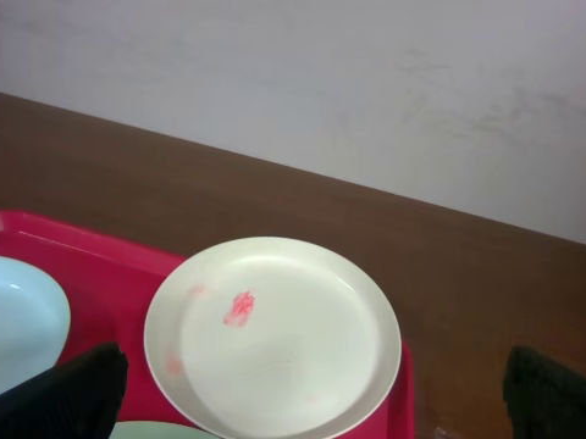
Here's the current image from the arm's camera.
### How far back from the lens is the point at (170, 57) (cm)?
61.1 cm

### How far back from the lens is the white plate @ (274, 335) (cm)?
30.9 cm

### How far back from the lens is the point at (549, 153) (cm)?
54.1 cm

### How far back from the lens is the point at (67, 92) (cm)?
68.0 cm

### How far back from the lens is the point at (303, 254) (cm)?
36.8 cm

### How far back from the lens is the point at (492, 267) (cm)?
47.7 cm

